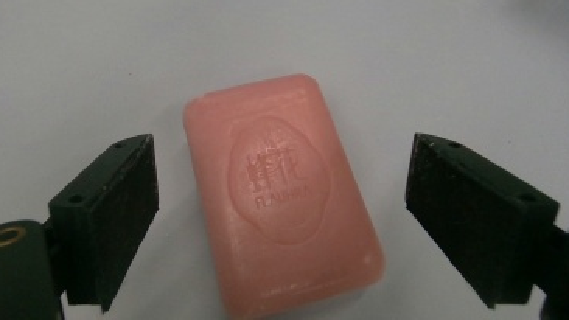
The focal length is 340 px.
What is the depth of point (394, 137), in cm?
14.5
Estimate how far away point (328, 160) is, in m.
0.112
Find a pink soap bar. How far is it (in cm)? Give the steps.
Position in the image: (296, 246)
Endpoints: (246, 85), (310, 300)
Size in pixels = √((310 - 246)² + (300 - 85)²) = 224 px
Real size ≈ 7.3 cm
Distance = focal length × real size / size in pixels = 340 × 7.3 / 224 = 11.1 cm
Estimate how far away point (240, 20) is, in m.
0.168
